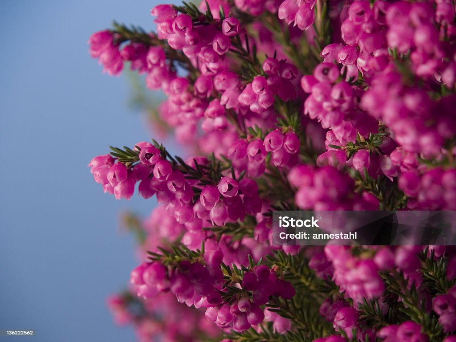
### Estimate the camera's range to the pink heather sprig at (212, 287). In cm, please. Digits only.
11.9

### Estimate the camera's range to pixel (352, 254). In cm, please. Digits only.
10.6

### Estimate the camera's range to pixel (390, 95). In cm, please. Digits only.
9.8

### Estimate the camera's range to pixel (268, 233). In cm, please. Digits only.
13.7

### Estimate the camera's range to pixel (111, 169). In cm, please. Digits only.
12.5

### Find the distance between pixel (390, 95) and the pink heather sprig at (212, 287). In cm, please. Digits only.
4.7

